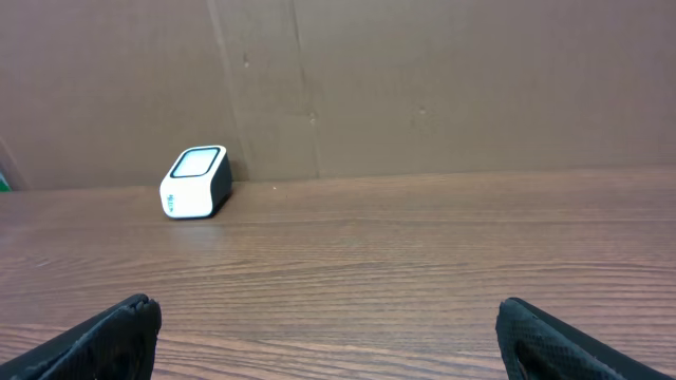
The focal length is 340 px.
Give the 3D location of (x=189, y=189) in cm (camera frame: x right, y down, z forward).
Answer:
(-23.1, 0.2, 54.4)

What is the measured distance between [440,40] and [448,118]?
123 millimetres

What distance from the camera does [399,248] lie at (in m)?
0.423

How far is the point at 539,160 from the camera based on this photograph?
568mm

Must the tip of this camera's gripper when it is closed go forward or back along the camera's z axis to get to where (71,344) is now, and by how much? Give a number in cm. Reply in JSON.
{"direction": "back", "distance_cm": 3.1}

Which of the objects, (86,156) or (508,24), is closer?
(508,24)

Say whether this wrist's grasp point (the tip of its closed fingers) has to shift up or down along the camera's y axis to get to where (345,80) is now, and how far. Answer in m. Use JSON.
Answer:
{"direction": "up", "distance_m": 0.215}

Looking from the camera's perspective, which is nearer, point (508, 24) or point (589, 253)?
point (589, 253)

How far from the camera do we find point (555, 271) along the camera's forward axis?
0.354 m

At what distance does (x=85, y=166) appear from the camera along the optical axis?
2.530 ft

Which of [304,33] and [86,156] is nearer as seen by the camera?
[304,33]

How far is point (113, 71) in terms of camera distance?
0.652 m

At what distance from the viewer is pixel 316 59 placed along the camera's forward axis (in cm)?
56.7

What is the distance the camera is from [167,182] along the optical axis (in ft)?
1.829

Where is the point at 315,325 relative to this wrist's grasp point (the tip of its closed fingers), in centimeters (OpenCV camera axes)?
(-1.9, 9.8, 23.5)

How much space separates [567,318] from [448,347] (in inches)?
4.40

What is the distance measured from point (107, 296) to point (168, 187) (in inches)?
7.56

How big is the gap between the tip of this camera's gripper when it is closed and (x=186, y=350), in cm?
29.2

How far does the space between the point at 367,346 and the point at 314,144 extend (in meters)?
0.404

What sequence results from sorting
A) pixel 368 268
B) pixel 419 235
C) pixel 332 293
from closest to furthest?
pixel 332 293 → pixel 368 268 → pixel 419 235

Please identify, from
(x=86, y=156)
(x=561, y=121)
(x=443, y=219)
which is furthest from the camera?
(x=86, y=156)

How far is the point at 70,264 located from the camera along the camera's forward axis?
48.7 centimetres

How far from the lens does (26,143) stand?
77.7 cm

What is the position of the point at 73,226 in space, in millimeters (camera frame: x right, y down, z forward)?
(-462, 67, 599)

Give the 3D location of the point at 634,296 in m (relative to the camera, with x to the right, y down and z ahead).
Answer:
(0.277, 0.100, 0.313)

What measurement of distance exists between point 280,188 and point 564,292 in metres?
0.461

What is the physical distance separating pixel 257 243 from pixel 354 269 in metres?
0.154
